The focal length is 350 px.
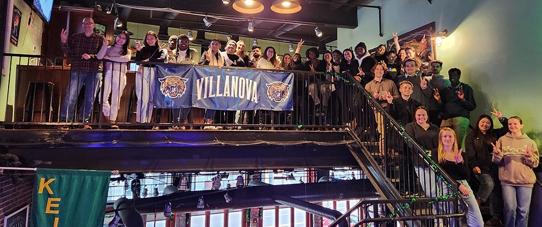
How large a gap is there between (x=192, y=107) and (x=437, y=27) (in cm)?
583

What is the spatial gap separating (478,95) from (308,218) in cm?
1139

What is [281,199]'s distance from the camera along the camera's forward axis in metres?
7.99

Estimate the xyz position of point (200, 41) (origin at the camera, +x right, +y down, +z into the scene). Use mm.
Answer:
(-2124, -2190, 10477)

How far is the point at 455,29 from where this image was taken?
287 inches

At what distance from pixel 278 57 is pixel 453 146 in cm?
387

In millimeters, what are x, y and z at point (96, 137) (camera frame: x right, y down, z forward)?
(-2316, 313, 4602)

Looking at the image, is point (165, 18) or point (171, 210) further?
point (165, 18)

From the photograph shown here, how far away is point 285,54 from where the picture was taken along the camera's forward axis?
655 centimetres

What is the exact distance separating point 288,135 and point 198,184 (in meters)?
10.2

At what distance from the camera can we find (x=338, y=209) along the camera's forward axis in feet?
56.1

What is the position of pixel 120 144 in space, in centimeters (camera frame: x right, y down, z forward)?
(-199, 40, 456)

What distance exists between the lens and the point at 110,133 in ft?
15.3

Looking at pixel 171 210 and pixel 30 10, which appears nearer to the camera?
pixel 30 10

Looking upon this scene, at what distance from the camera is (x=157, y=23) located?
1137cm

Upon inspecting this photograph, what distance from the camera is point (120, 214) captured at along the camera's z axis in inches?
321

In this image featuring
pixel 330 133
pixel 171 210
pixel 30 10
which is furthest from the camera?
pixel 171 210

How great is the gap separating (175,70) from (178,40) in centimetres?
80

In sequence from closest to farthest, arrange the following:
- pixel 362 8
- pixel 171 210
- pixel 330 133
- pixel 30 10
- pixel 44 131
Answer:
1. pixel 44 131
2. pixel 330 133
3. pixel 30 10
4. pixel 171 210
5. pixel 362 8

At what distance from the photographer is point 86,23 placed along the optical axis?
499 centimetres

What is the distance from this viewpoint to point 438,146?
454 cm

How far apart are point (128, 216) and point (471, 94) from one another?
7.34 meters

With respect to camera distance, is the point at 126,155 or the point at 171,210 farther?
the point at 171,210
